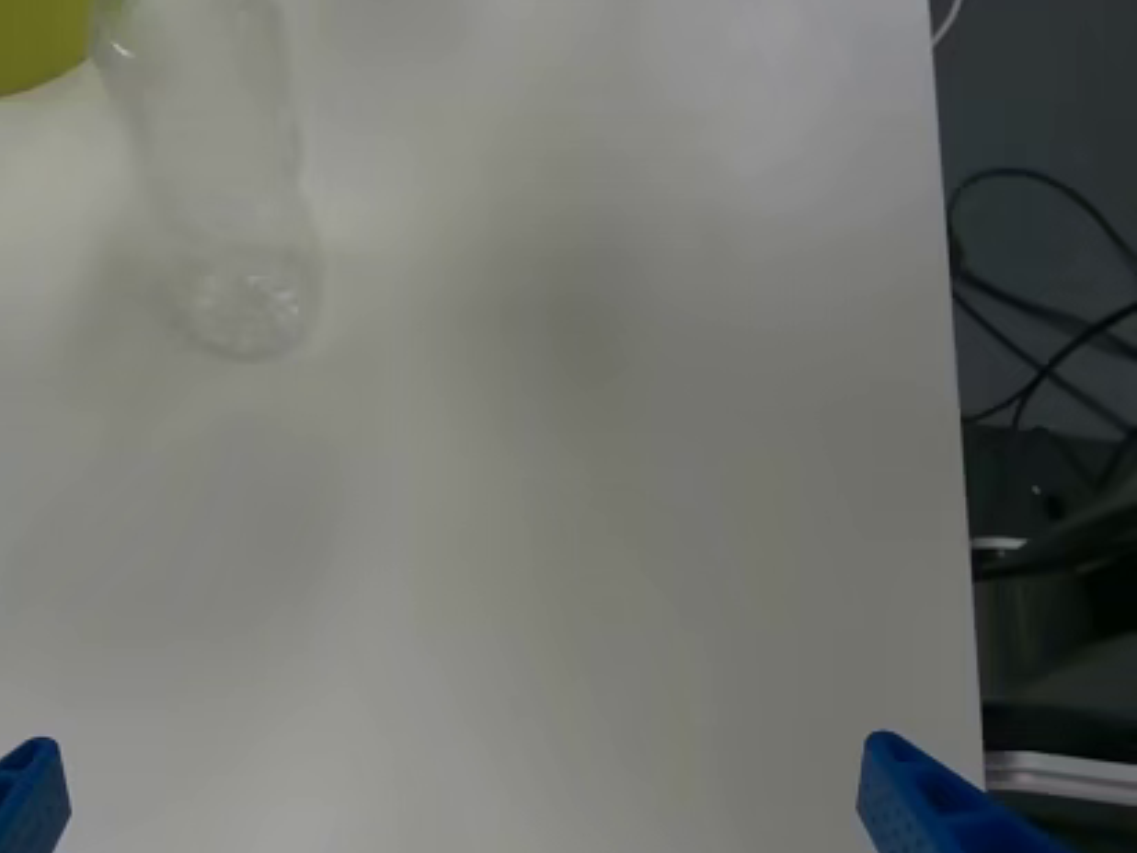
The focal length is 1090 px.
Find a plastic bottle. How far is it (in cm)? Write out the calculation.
Location: (216, 122)
Edge pixels: (125, 126), (292, 91)
Size in the image = sqrt((292 - 125)^2 + (126 - 91)^2) = 171 px
Actual size: about 6.0 cm
Depth = focal length * actual size / size in the image = 1090 * 6.0 / 171 = 38.2 cm
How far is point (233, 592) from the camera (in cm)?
42.9
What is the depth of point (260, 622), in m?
0.42
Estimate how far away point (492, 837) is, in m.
0.38
